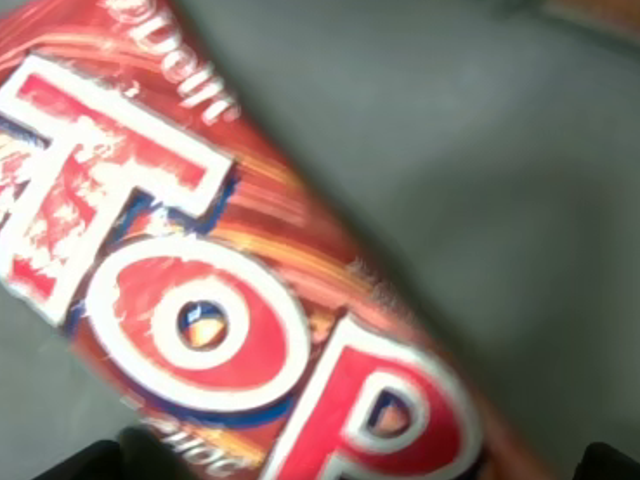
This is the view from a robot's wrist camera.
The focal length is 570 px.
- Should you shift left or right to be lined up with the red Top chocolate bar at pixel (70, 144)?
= left
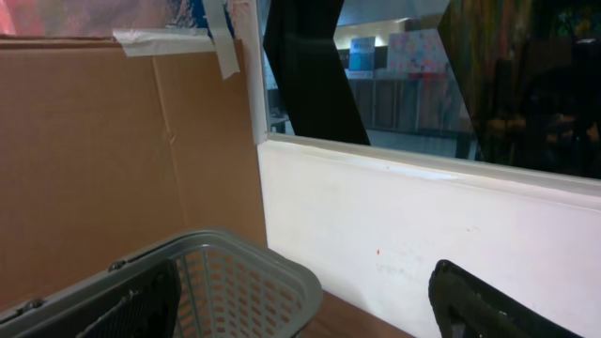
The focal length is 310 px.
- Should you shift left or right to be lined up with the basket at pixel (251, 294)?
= left
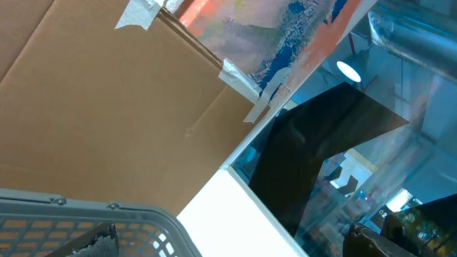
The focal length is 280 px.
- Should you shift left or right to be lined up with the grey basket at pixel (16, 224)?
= left
